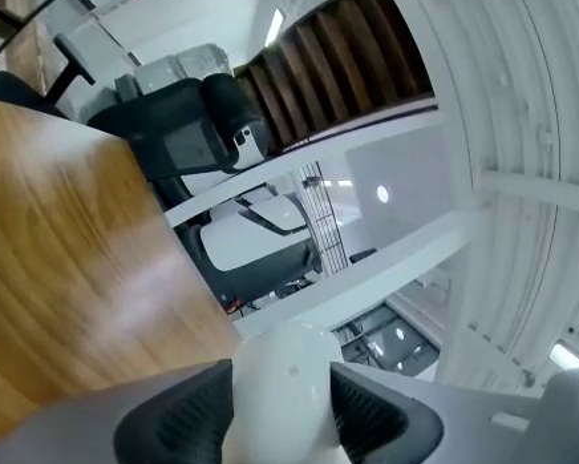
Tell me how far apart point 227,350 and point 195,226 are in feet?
4.193

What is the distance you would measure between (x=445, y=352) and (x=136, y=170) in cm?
361.6

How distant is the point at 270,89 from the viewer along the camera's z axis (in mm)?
2341

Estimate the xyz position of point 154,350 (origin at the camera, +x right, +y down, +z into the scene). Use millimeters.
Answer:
(-187, 157, 211)

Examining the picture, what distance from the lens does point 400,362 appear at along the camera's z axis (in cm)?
516.7

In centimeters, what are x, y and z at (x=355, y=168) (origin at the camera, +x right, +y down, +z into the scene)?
(236.9, -234.8, 714.0)

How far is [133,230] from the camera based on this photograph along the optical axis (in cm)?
31.5

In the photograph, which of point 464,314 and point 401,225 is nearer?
point 464,314

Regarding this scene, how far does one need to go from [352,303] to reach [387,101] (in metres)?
1.824

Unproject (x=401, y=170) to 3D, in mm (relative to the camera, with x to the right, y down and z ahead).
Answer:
(3117, -1778, 5260)

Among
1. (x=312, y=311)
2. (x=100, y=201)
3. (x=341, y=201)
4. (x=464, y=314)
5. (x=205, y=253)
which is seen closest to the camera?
(x=100, y=201)

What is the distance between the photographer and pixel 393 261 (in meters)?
1.274

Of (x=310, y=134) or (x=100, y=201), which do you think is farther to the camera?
(x=310, y=134)

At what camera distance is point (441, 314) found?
5265mm

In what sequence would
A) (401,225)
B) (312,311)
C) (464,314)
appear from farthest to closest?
(401,225) > (464,314) > (312,311)

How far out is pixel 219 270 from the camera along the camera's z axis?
4.464 ft

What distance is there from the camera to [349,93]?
6.120ft

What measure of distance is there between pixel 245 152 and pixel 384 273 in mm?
1463

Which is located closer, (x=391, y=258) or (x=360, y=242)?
(x=391, y=258)

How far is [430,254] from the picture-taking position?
1.316 metres

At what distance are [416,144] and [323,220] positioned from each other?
3973 mm

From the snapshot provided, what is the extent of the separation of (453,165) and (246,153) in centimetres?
174.9

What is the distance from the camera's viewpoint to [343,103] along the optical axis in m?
1.984
